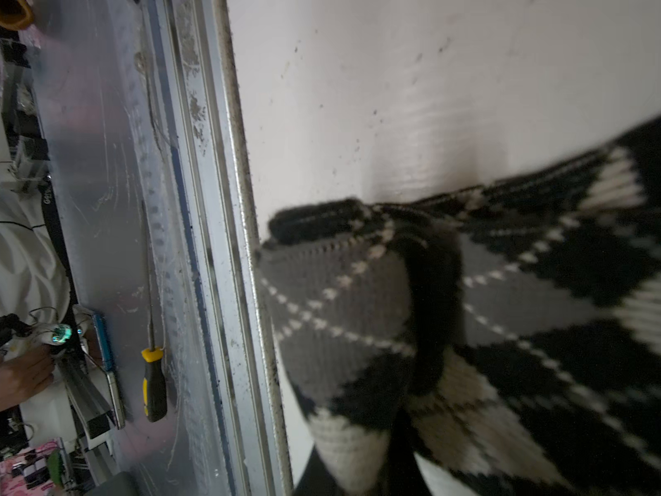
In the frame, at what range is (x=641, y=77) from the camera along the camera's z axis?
45 millimetres

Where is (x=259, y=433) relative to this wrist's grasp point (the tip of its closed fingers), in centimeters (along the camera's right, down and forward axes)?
(-5.0, 5.3, 7.5)

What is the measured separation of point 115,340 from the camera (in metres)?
0.377

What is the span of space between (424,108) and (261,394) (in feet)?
0.499

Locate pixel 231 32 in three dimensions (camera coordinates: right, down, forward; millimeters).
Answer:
(-44, -91, 129)

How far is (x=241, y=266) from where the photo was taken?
154 mm

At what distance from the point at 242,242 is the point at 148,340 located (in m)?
0.200

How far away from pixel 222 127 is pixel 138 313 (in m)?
0.224

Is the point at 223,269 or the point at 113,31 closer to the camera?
the point at 223,269

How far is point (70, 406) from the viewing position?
73.6 centimetres

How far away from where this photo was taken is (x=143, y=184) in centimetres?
22.0

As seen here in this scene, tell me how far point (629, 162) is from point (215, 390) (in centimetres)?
22.6

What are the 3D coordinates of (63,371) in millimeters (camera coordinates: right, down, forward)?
(-615, 268, 732)

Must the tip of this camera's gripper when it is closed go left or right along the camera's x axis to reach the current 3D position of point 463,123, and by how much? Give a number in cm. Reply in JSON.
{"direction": "right", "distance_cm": 2.4}

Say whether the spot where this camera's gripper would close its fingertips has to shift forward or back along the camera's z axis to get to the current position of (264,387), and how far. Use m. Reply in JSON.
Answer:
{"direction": "forward", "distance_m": 0.061}

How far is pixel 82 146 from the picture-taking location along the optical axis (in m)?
0.325

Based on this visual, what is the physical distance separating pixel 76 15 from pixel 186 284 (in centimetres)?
25.5

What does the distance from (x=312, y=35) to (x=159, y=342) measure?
0.832 ft

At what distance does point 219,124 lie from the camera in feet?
0.471

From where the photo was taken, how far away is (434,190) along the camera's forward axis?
0.076 metres

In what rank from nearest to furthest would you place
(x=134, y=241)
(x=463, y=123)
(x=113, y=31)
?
1. (x=463, y=123)
2. (x=113, y=31)
3. (x=134, y=241)

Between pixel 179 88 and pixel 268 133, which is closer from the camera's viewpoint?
pixel 268 133

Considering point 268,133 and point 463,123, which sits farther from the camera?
point 268,133

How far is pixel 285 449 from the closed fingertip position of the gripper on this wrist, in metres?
0.089

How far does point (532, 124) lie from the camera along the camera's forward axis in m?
0.058

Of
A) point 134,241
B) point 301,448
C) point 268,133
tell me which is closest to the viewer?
point 268,133

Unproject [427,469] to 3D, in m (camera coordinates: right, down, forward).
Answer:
(0.030, 0.062, 0.083)
